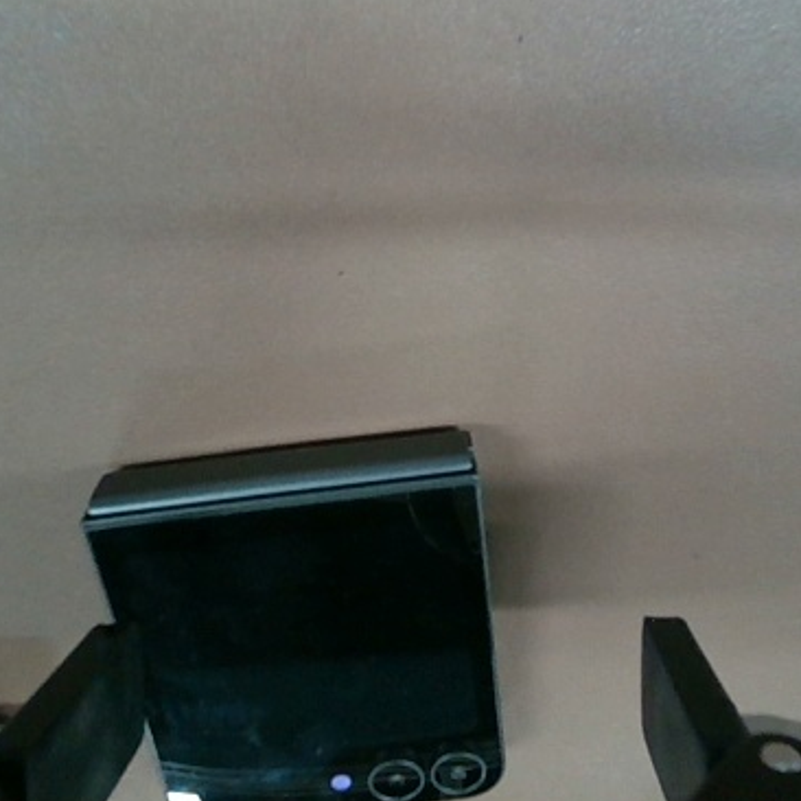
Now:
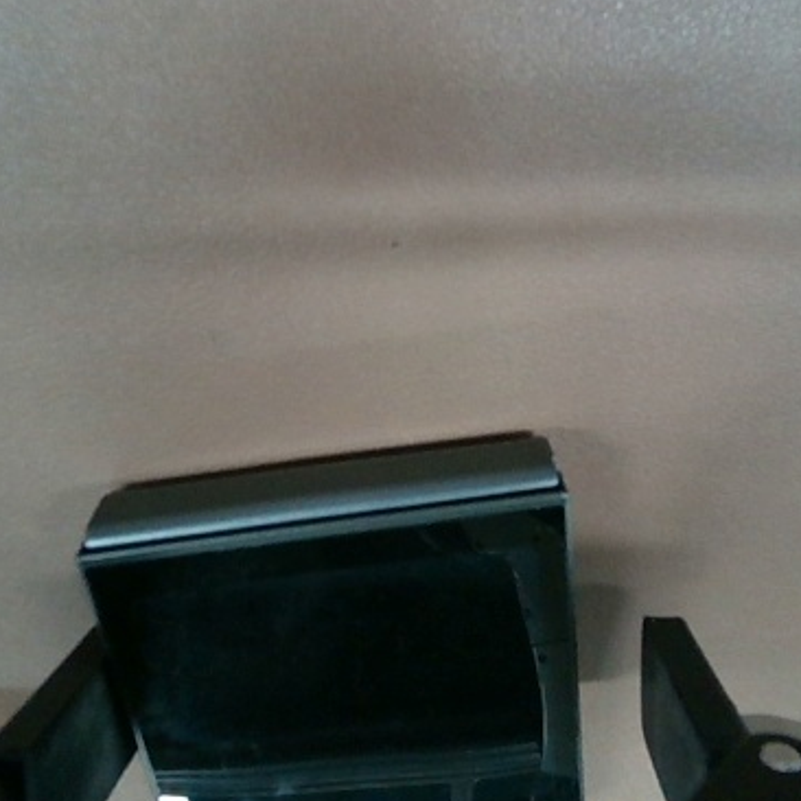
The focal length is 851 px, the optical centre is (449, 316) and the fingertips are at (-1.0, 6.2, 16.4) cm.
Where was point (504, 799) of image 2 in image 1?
[436, 735]
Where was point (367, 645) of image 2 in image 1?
[319, 597]
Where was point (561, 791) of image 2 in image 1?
[482, 727]
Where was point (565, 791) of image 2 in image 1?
[485, 727]
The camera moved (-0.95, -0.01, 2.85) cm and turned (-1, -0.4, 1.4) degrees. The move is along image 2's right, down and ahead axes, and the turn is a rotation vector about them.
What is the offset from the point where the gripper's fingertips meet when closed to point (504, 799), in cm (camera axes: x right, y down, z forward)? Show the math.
Same point in image 1: (436, 735)
Lens distortion: small
Corrected for the turn = (436, 735) rotated by (1, 0.4, -1.4) degrees = (452, 717)
Disparity in y = 717 − 799 = -82 px
Pixels from centre = 717 − 316 = 401 px
Depth = (focal length × move down − pixels from centre × move ahead) ÷ disparity = (851 × (-0.01) − 401 × 2.85) ÷ (-82) = (-8.51 − 1142.85) ÷ (-82) = -1151.36 ÷ (-82) = 14.0 cm
Right of the camera = (x − centre x) × depth ÷ focal length = (504 − 449) × 14.0 ÷ 851 = 0.9 cm
Down from the camera = (y − centre y) × depth ÷ focal length = (799 − 316) × 14.0 ÷ 851 = 7.9 cm
Offset = (right, down, depth) − fingertips = (0.9, 7.9, 14.0) − (-1.0, 6.2, 16.4) = (1.9, 1.7, -2.4) cm
Would the fingertips close on that exact spot? maybe
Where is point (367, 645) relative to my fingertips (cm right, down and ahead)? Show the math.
Same point in image 1: (319, 597)
Lens distortion: small
Corrected for the turn = (319, 597) rotated by (1, 0.4, -1.4) degrees = (332, 583)
Disparity in y = 583 − 645 = -62 px
Pixels from centre = 583 − 316 = 267 px
Depth = (focal length × move down − pixels from centre × move ahead) ÷ disparity = (851 × (-0.01) − 267 × 2.85) ÷ (-62) = (-8.51 − 760.95) ÷ (-62) = -769.46 ÷ (-62) = 12.4 cm
Right of the camera = (x − centre x) × depth ÷ focal length = (367 − 449) × 12.4 ÷ 851 = -1.2 cm
Down from the camera = (y − centre y) × depth ÷ focal length = (645 − 316) × 12.4 ÷ 851 = 4.8 cm
Offset = (right, down, depth) − fingertips = (-1.2, 4.8, 12.4) − (-1.0, 6.2, 16.4) = (-0.2, -1.4, -4.0) cm
Would the fingertips close on that exact spot? maybe
